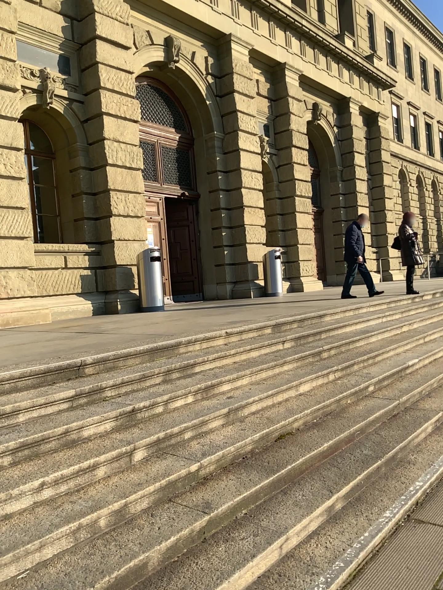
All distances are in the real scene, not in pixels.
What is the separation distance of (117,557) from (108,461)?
69 cm

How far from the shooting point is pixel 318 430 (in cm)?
376

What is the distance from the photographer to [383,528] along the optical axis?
9.42ft

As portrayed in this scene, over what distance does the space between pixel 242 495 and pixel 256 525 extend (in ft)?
0.66

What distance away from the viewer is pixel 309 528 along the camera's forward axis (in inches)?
111

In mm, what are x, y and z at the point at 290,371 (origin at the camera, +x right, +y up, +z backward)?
(695, -818, -4848)

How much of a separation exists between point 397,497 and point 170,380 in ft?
6.23

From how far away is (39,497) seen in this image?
248 cm

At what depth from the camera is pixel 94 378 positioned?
3.75m

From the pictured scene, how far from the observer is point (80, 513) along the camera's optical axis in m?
2.46

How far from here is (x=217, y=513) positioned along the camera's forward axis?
106 inches

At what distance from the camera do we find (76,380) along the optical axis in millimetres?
3627

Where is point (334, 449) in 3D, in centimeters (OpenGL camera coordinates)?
(84, -118, -360)

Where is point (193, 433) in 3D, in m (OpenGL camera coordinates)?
(-0.18, -1.00, -3.39)

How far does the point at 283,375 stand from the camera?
4711 millimetres

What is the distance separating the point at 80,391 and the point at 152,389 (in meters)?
0.58

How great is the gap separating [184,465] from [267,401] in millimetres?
1260
